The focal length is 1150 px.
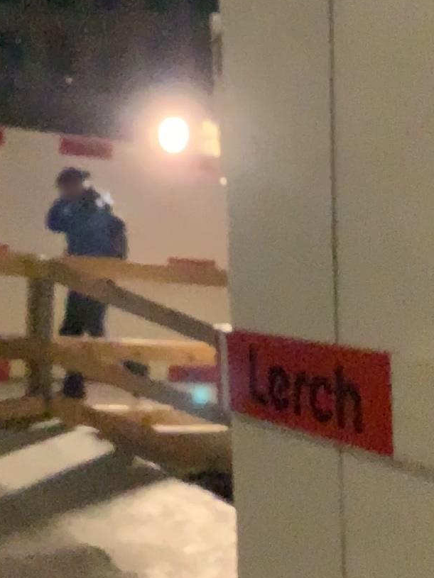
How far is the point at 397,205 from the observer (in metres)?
1.02

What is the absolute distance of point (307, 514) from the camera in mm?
1121

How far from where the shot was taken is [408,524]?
1007 millimetres

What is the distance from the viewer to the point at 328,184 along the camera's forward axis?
3.38 feet

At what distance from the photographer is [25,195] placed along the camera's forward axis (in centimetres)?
102

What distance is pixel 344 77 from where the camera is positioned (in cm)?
101

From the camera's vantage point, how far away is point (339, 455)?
3.50 ft

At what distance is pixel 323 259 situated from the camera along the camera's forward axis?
1045mm

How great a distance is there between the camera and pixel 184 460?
3.39ft
